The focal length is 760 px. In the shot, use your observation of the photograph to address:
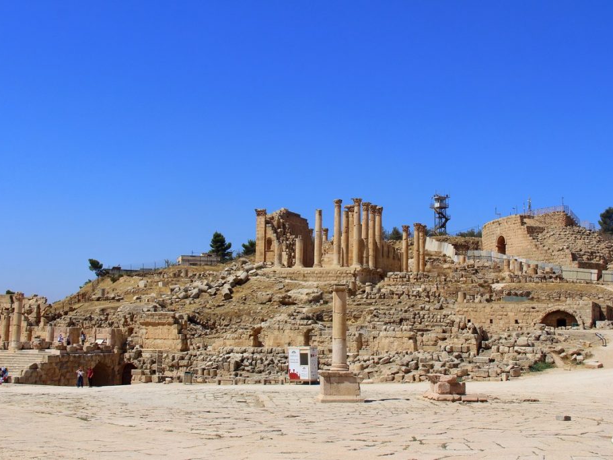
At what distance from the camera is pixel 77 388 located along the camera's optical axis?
2302 centimetres

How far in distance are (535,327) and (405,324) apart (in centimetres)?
485

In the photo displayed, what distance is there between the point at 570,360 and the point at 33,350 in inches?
732

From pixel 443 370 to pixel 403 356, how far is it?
2005 mm

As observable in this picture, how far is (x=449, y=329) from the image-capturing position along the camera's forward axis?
27.9 meters

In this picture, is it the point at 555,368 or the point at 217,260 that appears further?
the point at 217,260

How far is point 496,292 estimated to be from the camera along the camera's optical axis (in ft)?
121

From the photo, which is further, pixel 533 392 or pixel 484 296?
pixel 484 296

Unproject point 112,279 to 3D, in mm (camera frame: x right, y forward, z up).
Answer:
(-15663, 61452, -4028)

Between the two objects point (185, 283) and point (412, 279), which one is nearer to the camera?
point (412, 279)

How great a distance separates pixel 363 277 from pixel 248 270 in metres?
8.31

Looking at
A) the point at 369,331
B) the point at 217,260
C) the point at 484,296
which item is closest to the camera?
the point at 369,331

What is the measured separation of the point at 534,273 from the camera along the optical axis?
4342 cm

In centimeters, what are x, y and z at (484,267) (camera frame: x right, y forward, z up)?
(1089, 4699, -231)

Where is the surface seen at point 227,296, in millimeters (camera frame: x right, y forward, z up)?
(-4072, 39410, -3412)

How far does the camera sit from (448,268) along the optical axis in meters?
48.7

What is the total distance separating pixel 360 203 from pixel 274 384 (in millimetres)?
20738

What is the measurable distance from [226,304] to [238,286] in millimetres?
4118

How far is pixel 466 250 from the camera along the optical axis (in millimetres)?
63400

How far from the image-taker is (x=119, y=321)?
119ft

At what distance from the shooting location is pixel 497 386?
19985 mm

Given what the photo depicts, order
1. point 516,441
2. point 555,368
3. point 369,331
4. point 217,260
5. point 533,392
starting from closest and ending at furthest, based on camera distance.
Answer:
point 516,441, point 533,392, point 555,368, point 369,331, point 217,260

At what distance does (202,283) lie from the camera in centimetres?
4288
